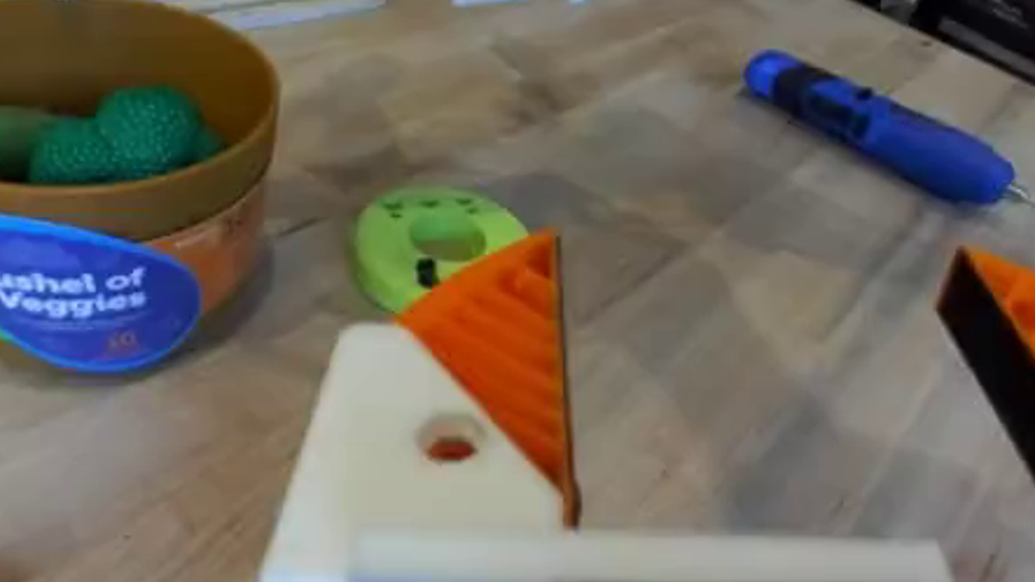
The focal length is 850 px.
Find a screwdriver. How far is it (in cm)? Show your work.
Position in the image: (919, 146)
Edges: (750, 63), (1028, 202)
Size in the image = sqrt((1028 - 750)**2 + (202 - 63)**2) = 311 px
True size ~ 23.8 cm
Depth = focal length * true size / size in the image = 850 * 23.8 / 311 = 65.0 cm
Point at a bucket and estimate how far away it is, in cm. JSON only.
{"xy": [82, 272], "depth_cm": 28.1}
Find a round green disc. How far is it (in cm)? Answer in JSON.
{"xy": [426, 227], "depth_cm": 42.5}
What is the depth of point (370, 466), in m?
0.107
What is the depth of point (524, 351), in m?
0.133
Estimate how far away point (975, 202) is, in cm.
61.0
